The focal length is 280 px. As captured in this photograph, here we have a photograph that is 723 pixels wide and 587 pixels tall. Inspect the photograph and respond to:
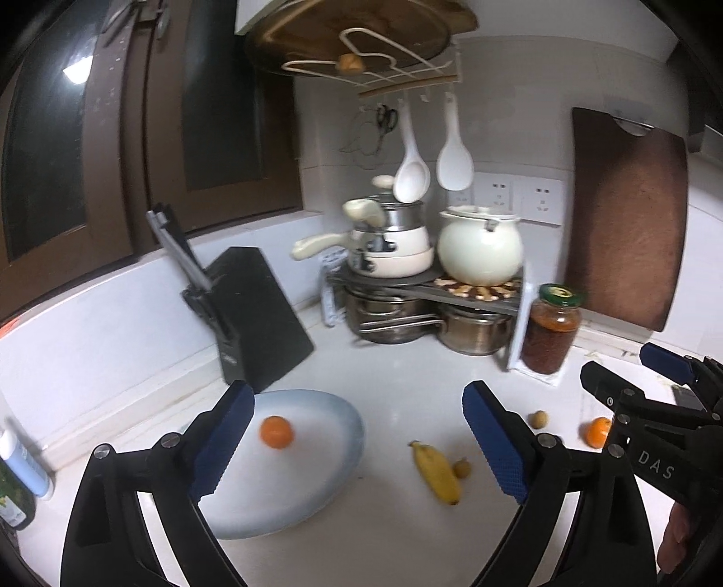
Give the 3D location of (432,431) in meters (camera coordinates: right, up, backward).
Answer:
(0.103, -0.173, -0.347)

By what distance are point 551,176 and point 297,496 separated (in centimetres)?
66.3

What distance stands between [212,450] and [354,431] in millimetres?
301

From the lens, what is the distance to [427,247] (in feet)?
1.706

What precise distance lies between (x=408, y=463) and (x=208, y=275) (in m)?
0.357

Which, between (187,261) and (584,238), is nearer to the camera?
(187,261)

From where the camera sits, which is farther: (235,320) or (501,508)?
(235,320)

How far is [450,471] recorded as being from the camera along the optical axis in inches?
10.41

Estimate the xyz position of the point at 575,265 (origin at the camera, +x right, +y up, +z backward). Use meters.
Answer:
(0.420, 0.079, -0.410)

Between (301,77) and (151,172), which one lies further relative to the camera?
(301,77)

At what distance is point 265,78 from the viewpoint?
1.465 feet

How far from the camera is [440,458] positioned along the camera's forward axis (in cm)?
28.3

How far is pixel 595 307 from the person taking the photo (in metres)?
0.402

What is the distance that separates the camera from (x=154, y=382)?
0.377 m

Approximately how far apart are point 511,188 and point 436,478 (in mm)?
526

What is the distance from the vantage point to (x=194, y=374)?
0.434 metres

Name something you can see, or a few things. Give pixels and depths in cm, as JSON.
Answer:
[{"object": "round silver screw", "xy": [172, 439], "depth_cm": 6.4}]

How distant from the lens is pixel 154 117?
30.7cm
